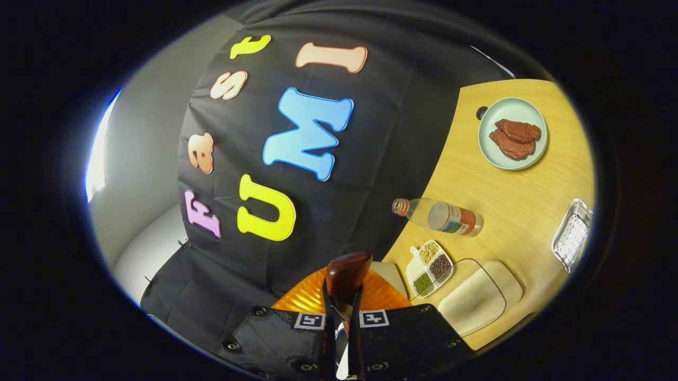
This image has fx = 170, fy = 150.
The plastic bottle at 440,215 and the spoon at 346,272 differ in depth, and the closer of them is the spoon.
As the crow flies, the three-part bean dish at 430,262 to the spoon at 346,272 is 494mm.
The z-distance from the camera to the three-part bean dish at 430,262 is 444mm.
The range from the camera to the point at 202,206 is 737mm.
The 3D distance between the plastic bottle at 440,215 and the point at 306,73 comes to 691mm.
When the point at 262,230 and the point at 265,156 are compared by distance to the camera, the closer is the point at 265,156.
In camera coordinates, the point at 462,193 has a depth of 368mm.
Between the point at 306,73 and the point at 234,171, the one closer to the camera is the point at 306,73.
